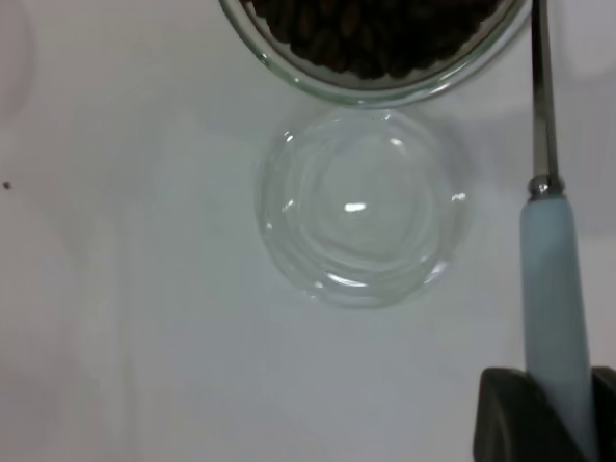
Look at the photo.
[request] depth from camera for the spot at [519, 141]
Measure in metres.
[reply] 0.244 metres.
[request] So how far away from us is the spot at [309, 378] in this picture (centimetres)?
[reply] 31.1 centimetres.
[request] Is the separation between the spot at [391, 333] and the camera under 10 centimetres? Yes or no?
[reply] No.
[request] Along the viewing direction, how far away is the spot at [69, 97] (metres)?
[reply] 0.285 metres.
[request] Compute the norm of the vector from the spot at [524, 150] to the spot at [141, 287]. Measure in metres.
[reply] 0.190 metres.
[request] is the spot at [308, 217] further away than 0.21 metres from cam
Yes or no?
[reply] Yes.
